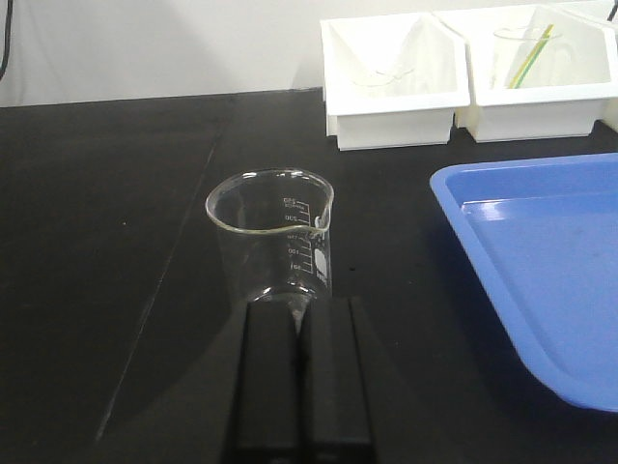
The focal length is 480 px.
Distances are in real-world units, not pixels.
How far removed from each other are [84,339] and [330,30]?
20.09 inches

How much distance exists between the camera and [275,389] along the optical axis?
0.082 m

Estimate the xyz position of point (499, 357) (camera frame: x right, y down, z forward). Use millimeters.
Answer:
(123, 88, 290)

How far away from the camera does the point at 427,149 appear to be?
54.8cm

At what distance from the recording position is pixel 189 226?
0.448m

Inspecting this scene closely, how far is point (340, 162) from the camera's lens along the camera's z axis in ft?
1.768

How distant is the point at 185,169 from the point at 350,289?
288mm

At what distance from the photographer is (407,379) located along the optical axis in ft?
0.928

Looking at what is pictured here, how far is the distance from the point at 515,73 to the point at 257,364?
0.600 meters

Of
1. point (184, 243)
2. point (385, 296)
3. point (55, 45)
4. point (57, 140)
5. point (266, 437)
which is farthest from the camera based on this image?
point (55, 45)

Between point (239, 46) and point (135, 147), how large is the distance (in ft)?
0.829

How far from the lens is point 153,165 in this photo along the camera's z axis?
575 millimetres

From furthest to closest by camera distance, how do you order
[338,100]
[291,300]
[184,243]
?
1. [338,100]
2. [184,243]
3. [291,300]

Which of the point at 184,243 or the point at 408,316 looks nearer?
the point at 408,316

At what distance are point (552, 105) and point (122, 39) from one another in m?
0.625

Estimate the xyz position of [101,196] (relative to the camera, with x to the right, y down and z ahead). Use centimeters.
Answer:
(-21.1, -1.6, 51.6)

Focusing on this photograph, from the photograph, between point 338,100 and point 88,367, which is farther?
point 338,100

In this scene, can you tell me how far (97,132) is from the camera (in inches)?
27.02

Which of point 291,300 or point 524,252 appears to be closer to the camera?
point 291,300

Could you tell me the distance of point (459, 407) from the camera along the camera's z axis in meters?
0.265

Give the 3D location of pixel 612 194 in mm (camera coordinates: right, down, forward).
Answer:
(282, -15, 429)

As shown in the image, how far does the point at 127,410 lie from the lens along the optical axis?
280 mm

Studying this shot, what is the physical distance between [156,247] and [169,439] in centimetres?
37.3
